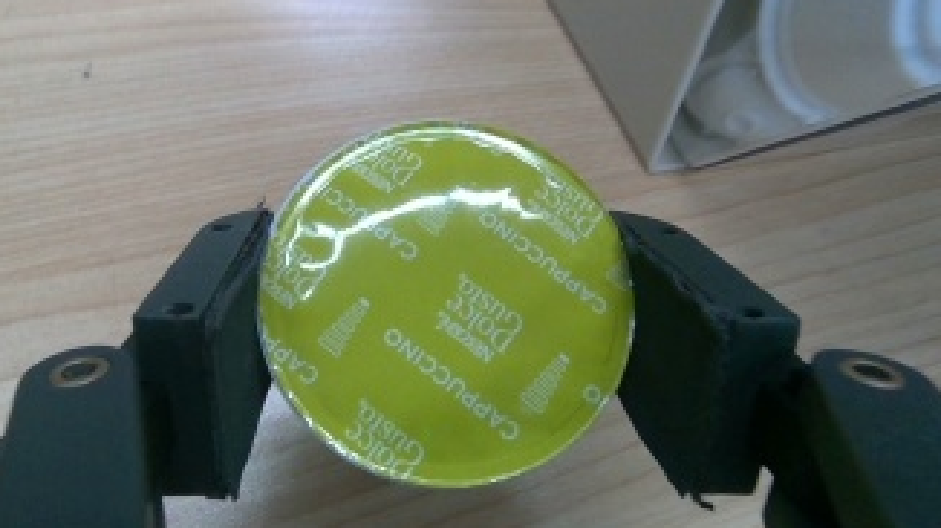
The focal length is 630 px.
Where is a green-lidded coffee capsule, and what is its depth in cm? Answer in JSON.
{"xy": [445, 292], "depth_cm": 8.9}
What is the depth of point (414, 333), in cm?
8.8
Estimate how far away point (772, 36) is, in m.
0.143
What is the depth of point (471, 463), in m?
0.086
